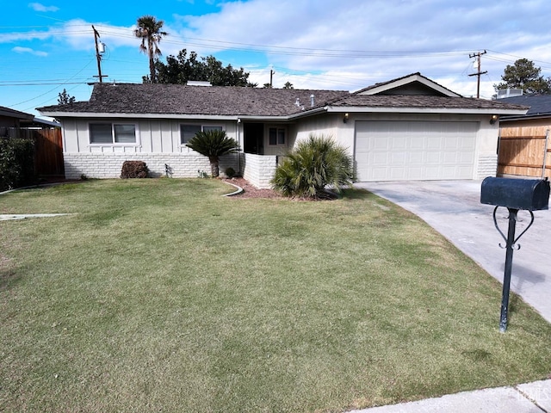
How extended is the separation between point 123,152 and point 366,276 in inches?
566

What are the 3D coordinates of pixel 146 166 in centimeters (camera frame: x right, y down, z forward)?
(-564, -175, 1661)

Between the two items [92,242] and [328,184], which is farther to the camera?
[328,184]

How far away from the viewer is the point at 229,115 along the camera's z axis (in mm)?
16922

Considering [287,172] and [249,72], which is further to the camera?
[249,72]

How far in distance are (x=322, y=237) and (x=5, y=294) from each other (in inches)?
184

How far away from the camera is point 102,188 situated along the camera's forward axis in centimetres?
1321

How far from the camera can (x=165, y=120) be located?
16688mm

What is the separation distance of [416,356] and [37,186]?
14.4 m

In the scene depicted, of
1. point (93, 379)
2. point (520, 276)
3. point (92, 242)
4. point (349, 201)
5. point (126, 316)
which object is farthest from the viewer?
point (349, 201)

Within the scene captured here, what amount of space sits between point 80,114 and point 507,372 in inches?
651

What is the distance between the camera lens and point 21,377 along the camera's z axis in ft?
9.51

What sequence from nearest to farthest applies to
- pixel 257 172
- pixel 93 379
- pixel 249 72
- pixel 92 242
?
1. pixel 93 379
2. pixel 92 242
3. pixel 257 172
4. pixel 249 72

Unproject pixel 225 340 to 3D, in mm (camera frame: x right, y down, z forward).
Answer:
(-452, 1223, 3463)

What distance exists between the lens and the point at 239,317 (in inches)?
153

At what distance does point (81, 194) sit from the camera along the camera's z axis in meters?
11.8

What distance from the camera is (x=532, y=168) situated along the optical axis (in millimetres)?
15461

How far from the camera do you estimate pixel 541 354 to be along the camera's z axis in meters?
3.25

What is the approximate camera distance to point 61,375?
2930 mm

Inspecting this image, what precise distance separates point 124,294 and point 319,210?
5.68m

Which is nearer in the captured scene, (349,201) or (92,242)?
(92,242)

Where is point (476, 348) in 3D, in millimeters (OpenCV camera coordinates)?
(1773, 1249, 3344)

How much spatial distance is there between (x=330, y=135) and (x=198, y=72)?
24.9 metres
